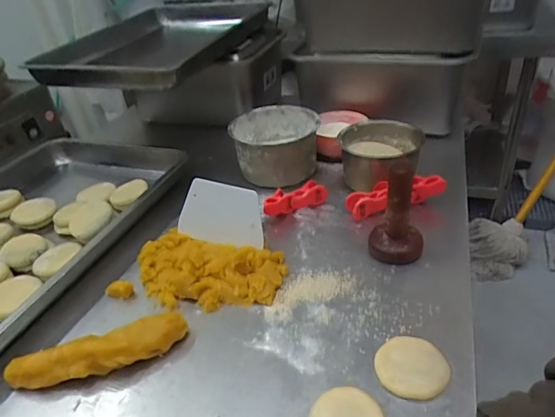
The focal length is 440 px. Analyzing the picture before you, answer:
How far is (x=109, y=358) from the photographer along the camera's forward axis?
45.8 cm

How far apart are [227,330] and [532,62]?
1.813 m

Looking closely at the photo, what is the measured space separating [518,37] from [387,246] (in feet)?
5.057

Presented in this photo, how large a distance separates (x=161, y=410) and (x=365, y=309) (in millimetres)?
242

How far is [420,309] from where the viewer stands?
508 mm

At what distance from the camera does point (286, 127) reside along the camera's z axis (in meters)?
0.829

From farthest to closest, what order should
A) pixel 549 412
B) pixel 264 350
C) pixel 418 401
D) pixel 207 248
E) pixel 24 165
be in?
pixel 24 165
pixel 207 248
pixel 264 350
pixel 418 401
pixel 549 412

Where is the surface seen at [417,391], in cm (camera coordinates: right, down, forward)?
(13.1, 17.2, 41.5)

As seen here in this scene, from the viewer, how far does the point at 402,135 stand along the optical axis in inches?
29.72

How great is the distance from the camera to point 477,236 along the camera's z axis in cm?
168.3

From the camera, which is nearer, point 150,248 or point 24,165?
point 150,248

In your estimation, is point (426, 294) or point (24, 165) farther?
point (24, 165)

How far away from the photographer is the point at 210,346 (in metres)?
0.486

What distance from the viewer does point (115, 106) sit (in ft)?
6.312

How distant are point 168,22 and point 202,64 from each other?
34.7cm

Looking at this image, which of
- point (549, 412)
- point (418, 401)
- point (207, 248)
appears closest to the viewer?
point (549, 412)

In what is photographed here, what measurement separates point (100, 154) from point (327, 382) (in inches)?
25.75

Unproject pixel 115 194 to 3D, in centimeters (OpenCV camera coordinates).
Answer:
(-26.5, -2.3, 72.7)

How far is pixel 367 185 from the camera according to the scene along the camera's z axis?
2.322ft

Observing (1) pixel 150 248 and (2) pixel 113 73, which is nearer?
(1) pixel 150 248

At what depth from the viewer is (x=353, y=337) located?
480 mm

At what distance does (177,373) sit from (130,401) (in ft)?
0.167

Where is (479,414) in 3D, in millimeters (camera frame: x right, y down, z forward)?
(142, 144, 311)
